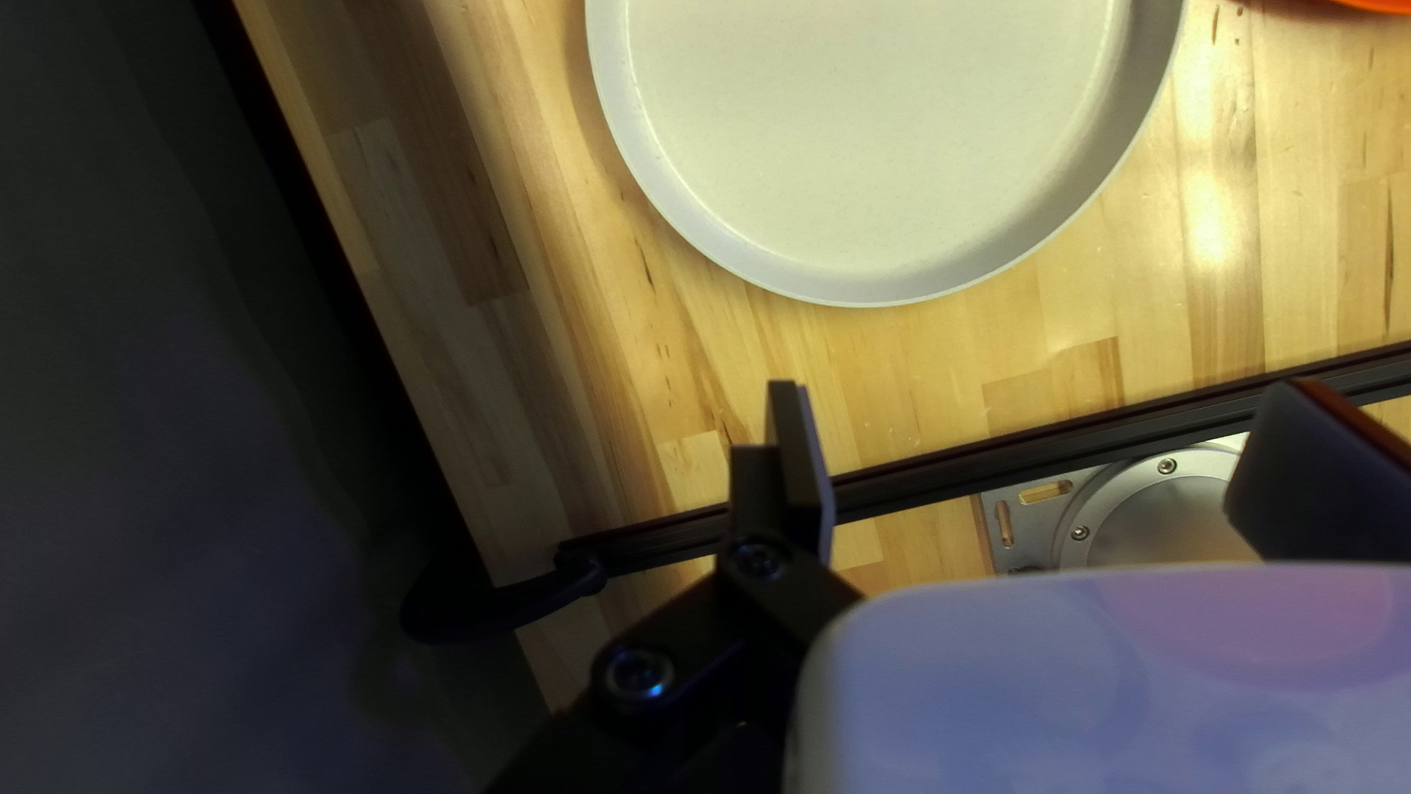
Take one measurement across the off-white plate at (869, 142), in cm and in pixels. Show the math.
Actual span ~ 22.3 cm
Edges: (622, 153), (1124, 153)
Span in pixels = 1124 - 622 = 502 px
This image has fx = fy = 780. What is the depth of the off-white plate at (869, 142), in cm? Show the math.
Distance = focal length * actual span / span in pixels = 780 * 22.3 / 502 = 34.6 cm
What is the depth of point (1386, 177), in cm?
36.2
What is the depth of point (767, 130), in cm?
36.0
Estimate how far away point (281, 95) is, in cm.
36.4
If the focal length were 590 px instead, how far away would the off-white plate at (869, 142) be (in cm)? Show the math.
Distance = focal length * actual span / span in pixels = 590 * 22.3 / 502 = 26.2 cm
